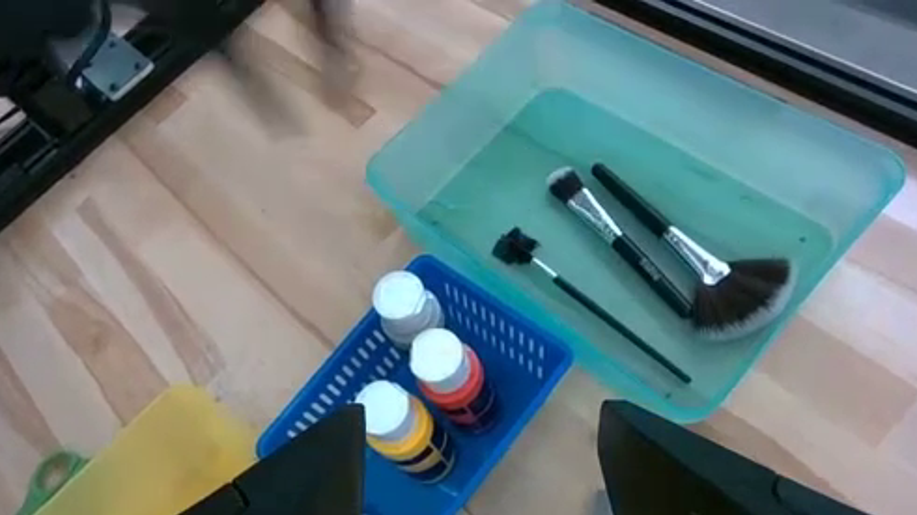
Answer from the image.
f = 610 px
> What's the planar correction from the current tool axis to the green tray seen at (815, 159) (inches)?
Move 8.2 inches to the right and 1.1 inches up.
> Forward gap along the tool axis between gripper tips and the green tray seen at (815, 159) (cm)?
About 26.6 centimetres along the axis.
